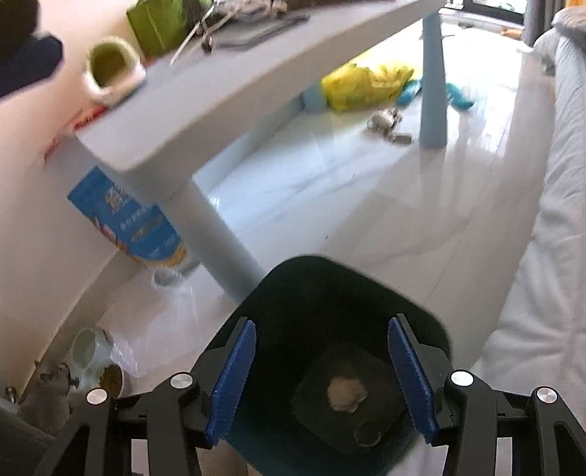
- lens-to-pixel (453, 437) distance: 0.06 m
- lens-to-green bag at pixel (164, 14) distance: 0.47 m
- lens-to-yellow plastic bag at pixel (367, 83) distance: 0.90 m
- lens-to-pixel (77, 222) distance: 0.65 m
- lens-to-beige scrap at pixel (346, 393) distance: 0.45 m
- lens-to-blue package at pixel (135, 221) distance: 0.62 m
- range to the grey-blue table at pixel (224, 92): 0.27 m
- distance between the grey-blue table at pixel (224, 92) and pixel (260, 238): 0.51 m
